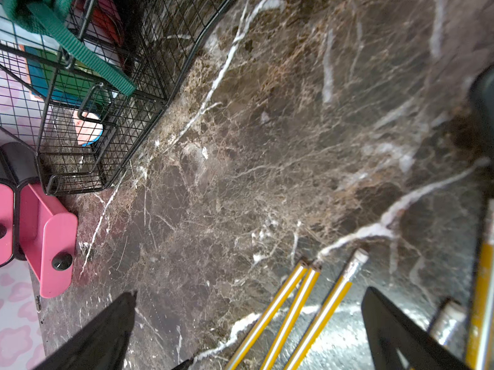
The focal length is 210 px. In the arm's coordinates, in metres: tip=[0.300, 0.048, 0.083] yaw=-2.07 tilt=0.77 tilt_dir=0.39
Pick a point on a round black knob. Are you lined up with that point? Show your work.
Round black knob: at (63, 259)
Where the gripper would land, going straight down: (304, 259)
Offset right in the picture ≈ -0.439 m
Offset up in the picture ≈ -0.085 m
Picture right, in the arm's axes = (cos(yaw), sin(yaw)) = (cos(-2.07), sin(-2.07)) = (-0.479, -0.878)
Picture up, in the arm's axes = (-sin(yaw), cos(yaw)) = (0.878, -0.479)
Move = offset right × picture right + offset up × picture up = -0.439 × (-0.479, -0.878) + (-0.085) × (0.878, -0.479) = (0.136, 0.426) m
Target = tip + move = (0.300, 0.048) + (0.136, 0.426) = (0.436, 0.474) m
Length of the move = √(0.136² + 0.426²) = 0.447 m
Lined up (within 0.02 m)? 0.447 ≥ 0.02, so no
